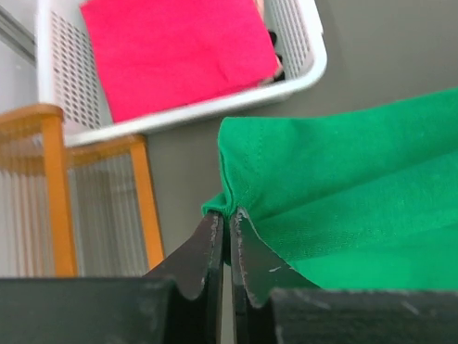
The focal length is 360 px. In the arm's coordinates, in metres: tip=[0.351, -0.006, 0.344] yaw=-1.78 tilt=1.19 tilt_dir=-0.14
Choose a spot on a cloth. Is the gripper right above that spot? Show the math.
Cloth: pixel (177, 31)
Spot straight below the gripper: (272, 265)
Gap right in the image ≈ -0.112 m
Gap up in the image ≈ 0.303 m
Image right, in the arm's axes = (cos(yaw), sin(yaw)) = (cos(-1.78), sin(-1.78)) = (-0.208, -0.978)
Image up, in the arm's axes = (-sin(yaw), cos(yaw)) = (0.978, -0.208)
Move = gap right × image right + gap up × image up = -0.112 × (-0.208, -0.978) + 0.303 × (0.978, -0.208) = (0.320, 0.047) m
Goal = tip + move = (0.351, -0.006) + (0.320, 0.047) = (0.671, 0.041) m
Distance to move = √(0.320² + 0.047²) = 0.323 m
Lined up (within 0.02 m)? 0.323 ≥ 0.02, so no
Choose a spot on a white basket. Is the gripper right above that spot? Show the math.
White basket: pixel (68, 81)
Spot straight below the gripper: (272, 265)
Gap right in the image ≈ -0.261 m
Gap up in the image ≈ 0.238 m
Image right, in the arm's axes = (cos(yaw), sin(yaw)) = (cos(-1.78), sin(-1.78)) = (-0.208, -0.978)
Image up, in the arm's axes = (-sin(yaw), cos(yaw)) = (0.978, -0.208)
Move = gap right × image right + gap up × image up = -0.261 × (-0.208, -0.978) + 0.238 × (0.978, -0.208) = (0.287, 0.206) m
Goal = tip + move = (0.351, -0.006) + (0.287, 0.206) = (0.638, 0.200) m
Distance to move = √(0.287² + 0.206²) = 0.353 m
Lined up (within 0.02 m)? 0.353 ≥ 0.02, so no
